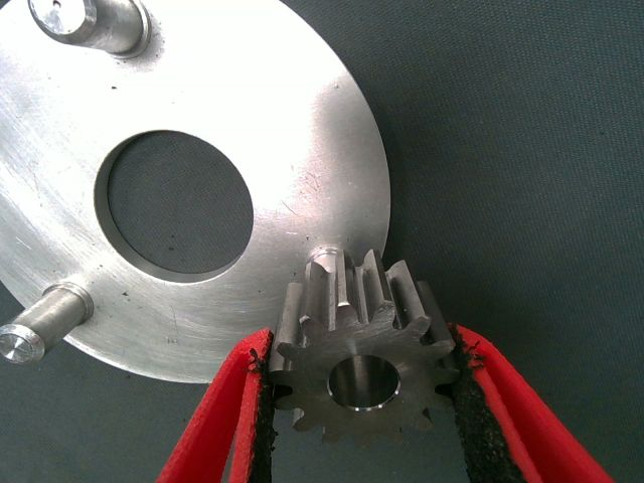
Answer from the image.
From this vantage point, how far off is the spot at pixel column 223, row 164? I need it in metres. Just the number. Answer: 0.121
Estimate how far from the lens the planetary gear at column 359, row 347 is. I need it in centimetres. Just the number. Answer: 7.9
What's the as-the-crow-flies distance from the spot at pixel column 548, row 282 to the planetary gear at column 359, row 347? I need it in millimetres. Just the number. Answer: 93
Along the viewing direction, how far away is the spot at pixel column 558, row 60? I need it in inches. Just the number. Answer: 4.3
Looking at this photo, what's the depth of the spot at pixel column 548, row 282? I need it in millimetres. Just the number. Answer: 137
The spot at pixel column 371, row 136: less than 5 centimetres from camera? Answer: No.
